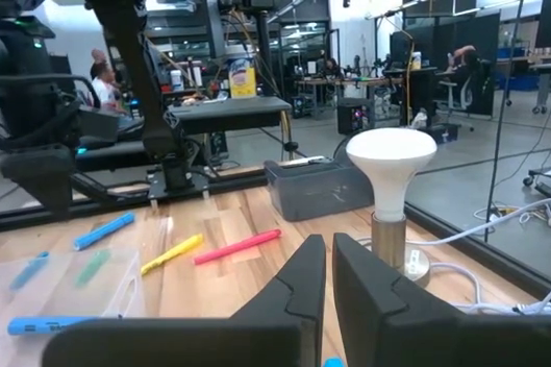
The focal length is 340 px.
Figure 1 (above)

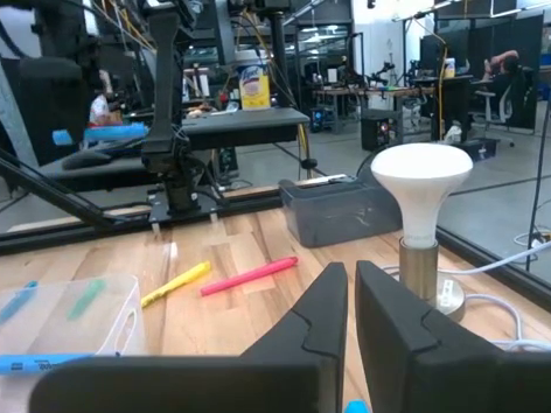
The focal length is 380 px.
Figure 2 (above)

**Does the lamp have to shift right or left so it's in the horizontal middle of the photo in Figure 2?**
left

